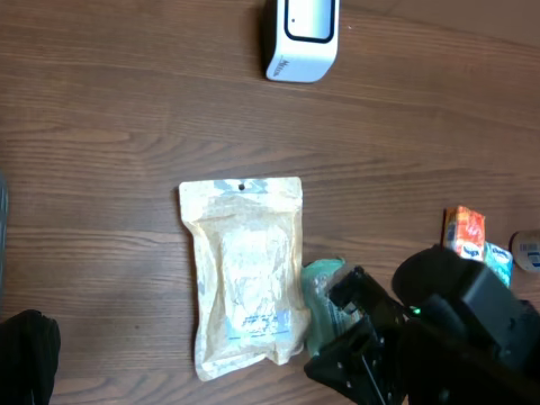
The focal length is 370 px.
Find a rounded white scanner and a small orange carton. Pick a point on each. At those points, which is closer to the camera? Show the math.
Rounded white scanner: pixel (298, 20), depth ≈ 46.7 cm
Small orange carton: pixel (464, 232), depth ≈ 53.2 cm
Comparison: 46.7 < 53.2
Closer to the camera: rounded white scanner
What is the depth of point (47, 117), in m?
0.43
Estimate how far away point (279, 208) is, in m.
0.46
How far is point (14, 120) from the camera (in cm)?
42.2
